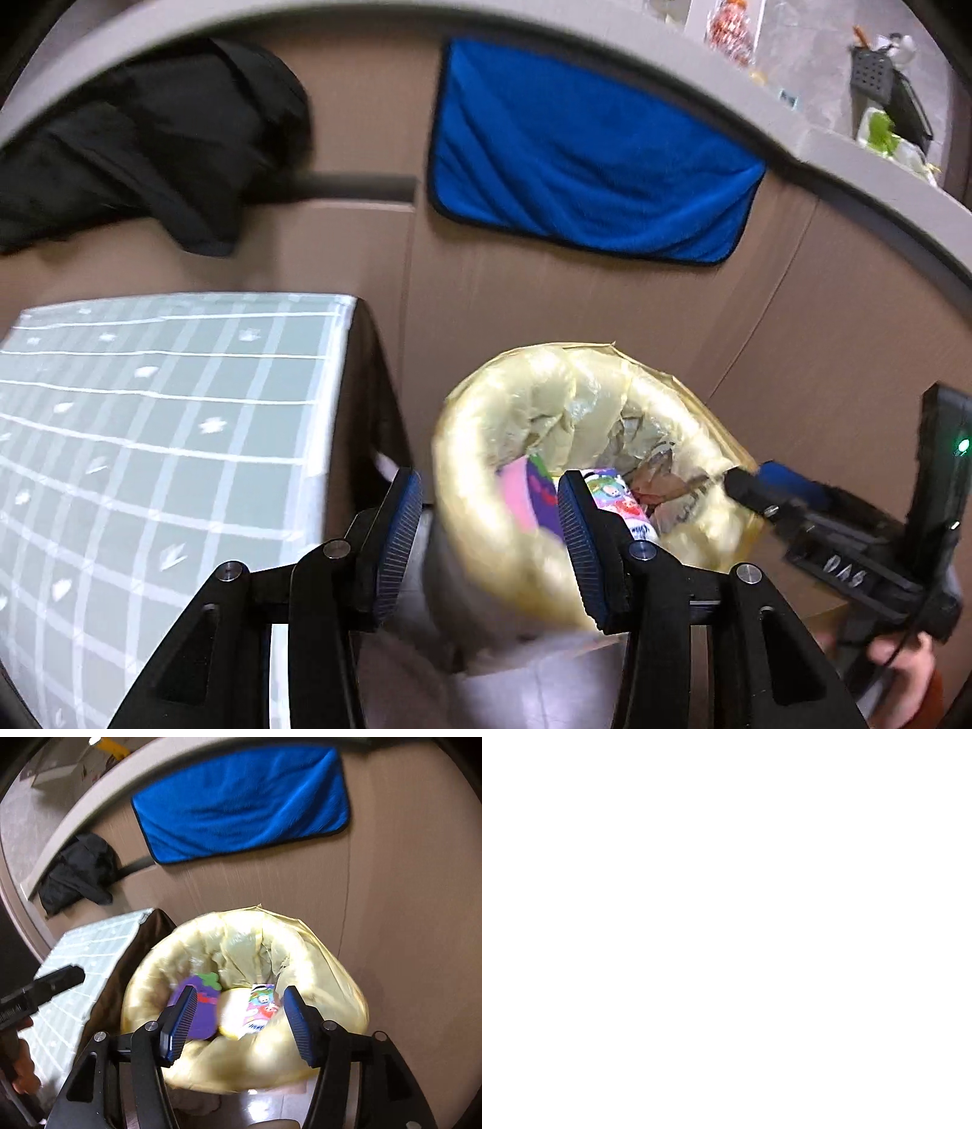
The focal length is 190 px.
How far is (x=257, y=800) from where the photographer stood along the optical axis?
0.710ft

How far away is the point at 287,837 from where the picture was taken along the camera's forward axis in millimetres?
249

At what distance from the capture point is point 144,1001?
0.650ft

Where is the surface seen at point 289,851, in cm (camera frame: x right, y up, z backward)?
(8.2, 14.9, -27.2)

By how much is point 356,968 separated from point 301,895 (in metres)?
0.254

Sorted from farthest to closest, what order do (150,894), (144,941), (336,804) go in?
(150,894)
(144,941)
(336,804)

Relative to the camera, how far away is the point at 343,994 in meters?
0.142

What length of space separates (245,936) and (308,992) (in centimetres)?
12.6

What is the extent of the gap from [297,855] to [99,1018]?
0.416m

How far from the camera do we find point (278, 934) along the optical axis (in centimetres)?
22.7

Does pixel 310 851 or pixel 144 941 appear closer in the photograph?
pixel 310 851

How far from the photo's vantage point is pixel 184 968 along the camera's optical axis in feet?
0.901

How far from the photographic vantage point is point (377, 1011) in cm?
27.2

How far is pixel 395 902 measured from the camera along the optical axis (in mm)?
201

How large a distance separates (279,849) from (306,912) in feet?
0.446

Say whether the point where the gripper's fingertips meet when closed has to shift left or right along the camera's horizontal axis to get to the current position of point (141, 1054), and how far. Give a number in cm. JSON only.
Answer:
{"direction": "left", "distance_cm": 4.0}

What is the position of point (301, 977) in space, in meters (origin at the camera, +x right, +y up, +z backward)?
(0.060, -0.035, -0.170)

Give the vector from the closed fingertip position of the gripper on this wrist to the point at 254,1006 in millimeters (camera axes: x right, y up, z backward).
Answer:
(20, -55, -119)

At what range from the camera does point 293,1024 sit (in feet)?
0.307

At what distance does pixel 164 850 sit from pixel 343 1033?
0.356 m

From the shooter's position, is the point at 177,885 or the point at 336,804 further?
the point at 177,885

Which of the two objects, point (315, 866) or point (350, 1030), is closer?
point (350, 1030)

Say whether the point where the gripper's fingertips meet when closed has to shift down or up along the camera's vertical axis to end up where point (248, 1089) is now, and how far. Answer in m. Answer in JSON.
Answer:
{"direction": "down", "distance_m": 0.085}

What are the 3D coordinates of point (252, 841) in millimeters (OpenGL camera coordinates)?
(20, 158, -265)

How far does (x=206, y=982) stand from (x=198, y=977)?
0.051 ft

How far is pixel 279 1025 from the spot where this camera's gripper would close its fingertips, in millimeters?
46

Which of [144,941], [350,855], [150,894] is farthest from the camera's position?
[150,894]
